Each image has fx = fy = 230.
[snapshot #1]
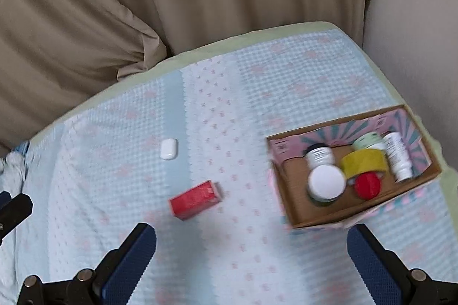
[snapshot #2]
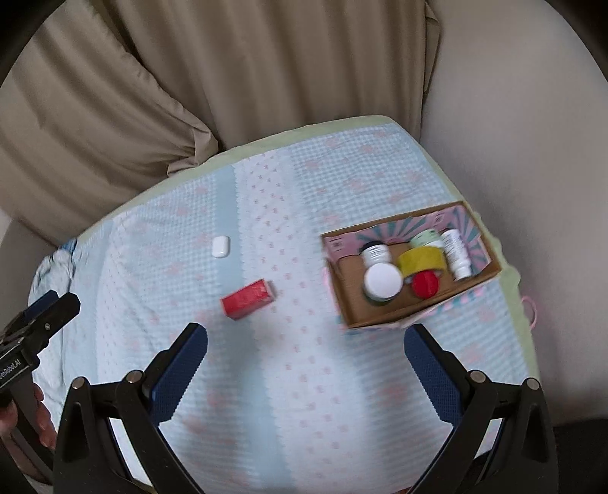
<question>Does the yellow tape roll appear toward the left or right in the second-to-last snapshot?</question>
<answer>right</answer>
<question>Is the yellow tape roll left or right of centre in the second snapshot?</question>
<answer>right</answer>
